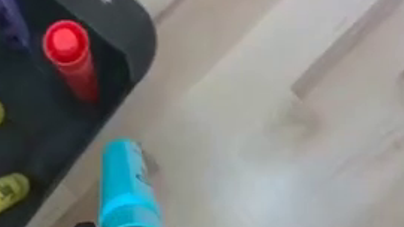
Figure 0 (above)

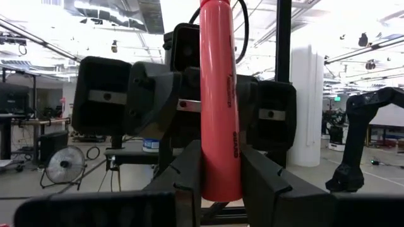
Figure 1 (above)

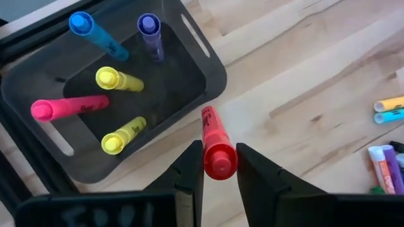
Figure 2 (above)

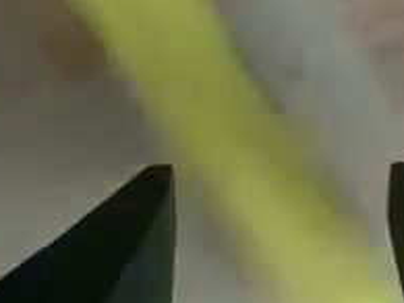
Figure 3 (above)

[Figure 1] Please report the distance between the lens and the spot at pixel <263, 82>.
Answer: Looks like 7 inches.
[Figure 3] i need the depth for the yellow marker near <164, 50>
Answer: The depth is 4 inches.
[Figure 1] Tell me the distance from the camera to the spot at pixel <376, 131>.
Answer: Roughly 208 inches.
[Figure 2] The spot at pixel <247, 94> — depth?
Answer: It's 12 inches away.
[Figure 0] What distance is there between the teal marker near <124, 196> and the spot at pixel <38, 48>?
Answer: The distance is about 9 inches.
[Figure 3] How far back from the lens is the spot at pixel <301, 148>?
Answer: The spot at pixel <301, 148> sits about 5 inches away.
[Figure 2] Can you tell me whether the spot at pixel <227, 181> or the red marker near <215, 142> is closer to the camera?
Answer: That would be the red marker near <215, 142>.
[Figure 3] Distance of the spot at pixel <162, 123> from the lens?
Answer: Around 4 inches.
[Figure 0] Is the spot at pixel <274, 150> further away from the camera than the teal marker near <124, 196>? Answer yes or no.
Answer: yes
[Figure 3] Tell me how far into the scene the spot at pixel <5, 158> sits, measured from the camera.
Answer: It's 4 inches away.
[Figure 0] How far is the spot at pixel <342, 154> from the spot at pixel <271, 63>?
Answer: Roughly 3 inches.
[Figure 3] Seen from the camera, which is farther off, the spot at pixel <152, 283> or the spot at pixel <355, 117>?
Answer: That's the spot at pixel <355, 117>.
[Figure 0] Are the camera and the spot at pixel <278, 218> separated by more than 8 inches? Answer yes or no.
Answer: yes
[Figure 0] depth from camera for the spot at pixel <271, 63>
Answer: About 13 inches.
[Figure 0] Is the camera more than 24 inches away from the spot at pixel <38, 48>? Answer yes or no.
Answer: no
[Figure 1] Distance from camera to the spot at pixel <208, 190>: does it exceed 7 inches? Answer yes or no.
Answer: no
